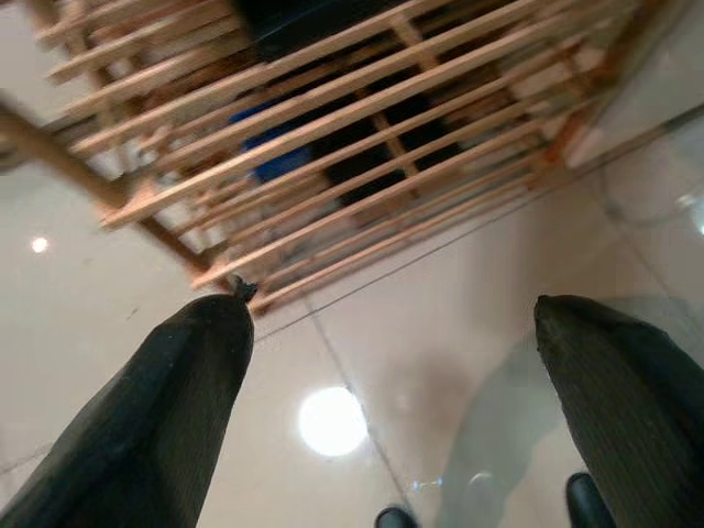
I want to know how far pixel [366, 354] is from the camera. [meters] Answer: 0.740 meters or so.
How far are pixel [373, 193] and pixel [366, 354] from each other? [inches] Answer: 11.2 inches or so.
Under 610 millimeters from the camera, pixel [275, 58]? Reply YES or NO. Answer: YES
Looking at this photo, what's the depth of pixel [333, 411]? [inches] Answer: Approximately 28.3 inches.
